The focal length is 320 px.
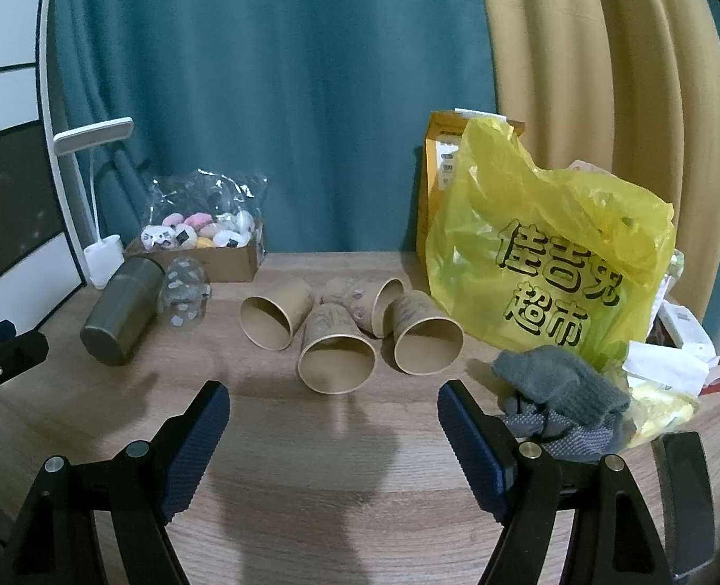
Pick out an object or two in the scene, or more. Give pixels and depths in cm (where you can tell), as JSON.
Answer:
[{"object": "orange carton", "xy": [438, 189]}, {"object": "yellow plastic bag", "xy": [548, 251], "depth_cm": 33.5}]

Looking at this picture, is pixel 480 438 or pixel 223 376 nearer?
pixel 480 438

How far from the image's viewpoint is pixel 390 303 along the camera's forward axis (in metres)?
0.379

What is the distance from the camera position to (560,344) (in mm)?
309

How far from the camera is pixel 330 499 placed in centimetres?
21.9

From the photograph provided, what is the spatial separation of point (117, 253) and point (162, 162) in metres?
0.214

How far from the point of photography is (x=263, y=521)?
0.197 m

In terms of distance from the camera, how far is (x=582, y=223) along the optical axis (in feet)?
0.854

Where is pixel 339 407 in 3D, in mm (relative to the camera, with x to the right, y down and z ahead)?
(-19, 112, 303)

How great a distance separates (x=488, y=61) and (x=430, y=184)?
0.895ft

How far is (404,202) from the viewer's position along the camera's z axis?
1.780ft

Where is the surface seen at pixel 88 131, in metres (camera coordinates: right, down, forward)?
(-0.435, -0.269, 0.337)

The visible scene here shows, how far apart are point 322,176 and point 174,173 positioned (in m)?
0.285

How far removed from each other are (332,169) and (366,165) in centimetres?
6.4

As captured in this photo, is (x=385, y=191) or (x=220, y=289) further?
(x=385, y=191)

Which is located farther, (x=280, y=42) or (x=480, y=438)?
(x=280, y=42)

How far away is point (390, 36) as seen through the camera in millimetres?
389

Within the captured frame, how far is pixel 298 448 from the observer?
26.1 centimetres
